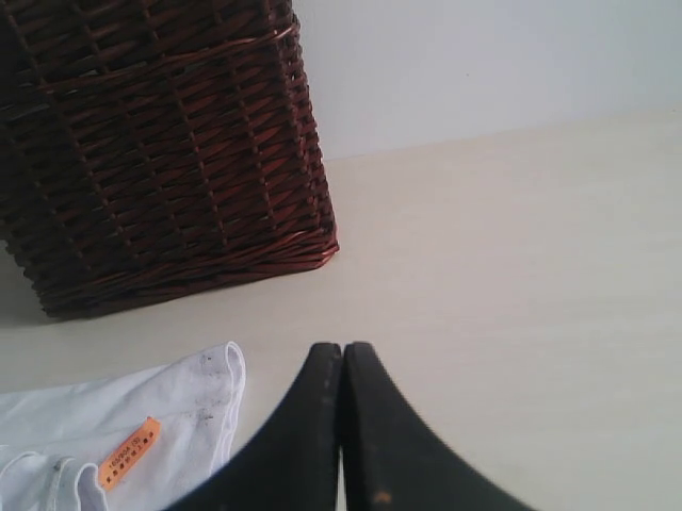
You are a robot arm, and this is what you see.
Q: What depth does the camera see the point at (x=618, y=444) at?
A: Approximately 29.2 cm.
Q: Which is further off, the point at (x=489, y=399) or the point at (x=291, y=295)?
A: The more distant is the point at (x=291, y=295).
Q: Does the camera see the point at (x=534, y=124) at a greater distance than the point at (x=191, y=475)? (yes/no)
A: yes
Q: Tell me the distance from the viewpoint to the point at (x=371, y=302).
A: Looks like 43.0 cm.
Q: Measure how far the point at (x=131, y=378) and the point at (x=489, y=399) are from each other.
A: I'd say 25.4 cm.
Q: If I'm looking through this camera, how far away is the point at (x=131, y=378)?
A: The point at (x=131, y=378) sits about 39.0 cm away.
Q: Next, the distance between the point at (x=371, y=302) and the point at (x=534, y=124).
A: Just about 36.2 cm.
